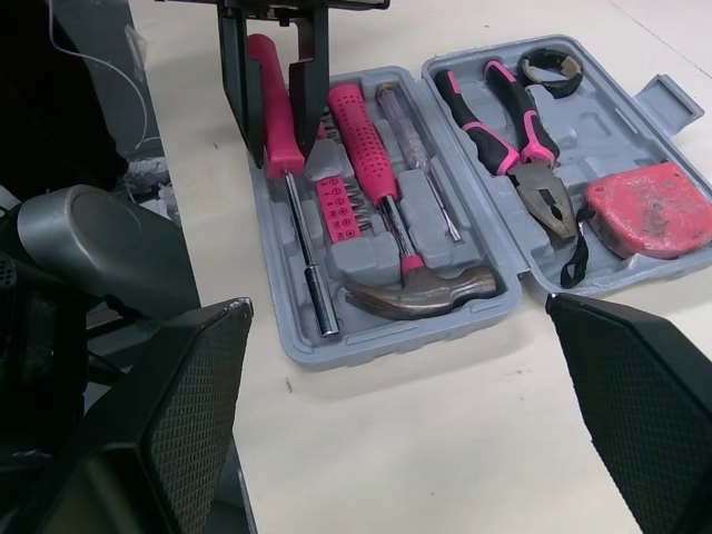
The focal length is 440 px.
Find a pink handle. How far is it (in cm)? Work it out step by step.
Location: (369, 160)
Edges: (348, 149), (378, 137)
Apparent size = sqrt((378 - 348)^2 + (149 - 137)^2) = 32 px
True size ≈ 2.1 cm
Distance = focal length * true size / apparent size = 440 * 2.1 / 32 = 28.9 cm
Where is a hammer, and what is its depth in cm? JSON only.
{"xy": [428, 295], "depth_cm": 21.9}
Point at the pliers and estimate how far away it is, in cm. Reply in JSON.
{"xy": [545, 197], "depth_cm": 25.1}
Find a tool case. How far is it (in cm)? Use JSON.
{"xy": [606, 132], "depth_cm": 28.0}
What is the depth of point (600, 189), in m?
0.25
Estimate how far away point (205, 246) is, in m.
0.26
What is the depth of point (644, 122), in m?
0.28
